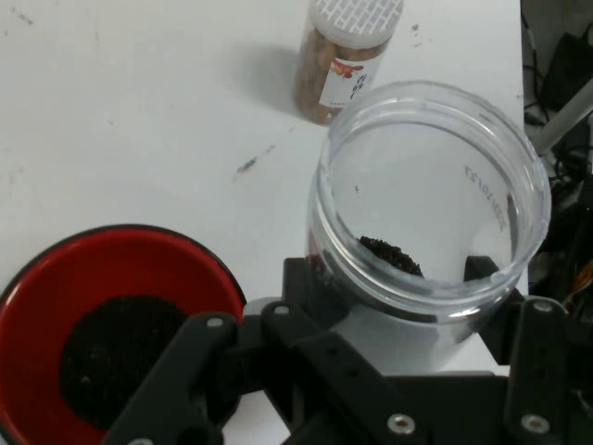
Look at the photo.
> distance from the surface at (201, 352) to the surface at (11, 188) (centimeters)?
36.5 centimeters
> Do you have the brown spice jar in sight? Reply YES or NO.
YES
> What distance separates the red bowl located at (55, 278) from the camera (centimeters)?
36.2 centimeters
> Can you measure the surface at (272, 64) to the surface at (152, 112) (centimeters)?
11.6 centimeters
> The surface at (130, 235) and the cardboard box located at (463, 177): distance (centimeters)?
no cardboard box in this image
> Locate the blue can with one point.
not in this picture
